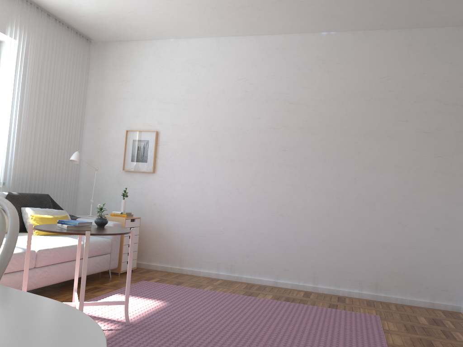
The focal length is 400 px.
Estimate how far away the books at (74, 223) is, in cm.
265.6
